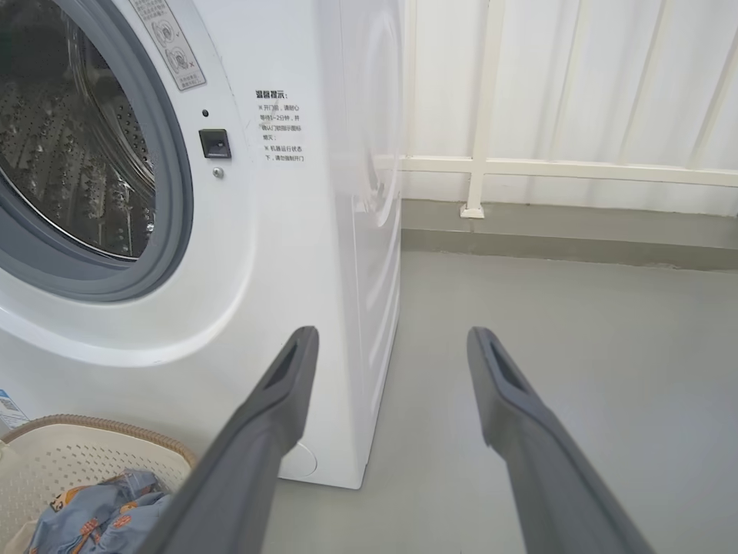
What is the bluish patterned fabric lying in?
A beige basket with a brown rim
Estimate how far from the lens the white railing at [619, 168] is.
969 millimetres.
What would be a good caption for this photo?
A gripper reaches toward a white front-loading washing machine with a laundry basket beside it, near a pale railing.
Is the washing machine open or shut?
It is open, with the inside of the drum in view.
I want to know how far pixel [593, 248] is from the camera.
1007 millimetres.
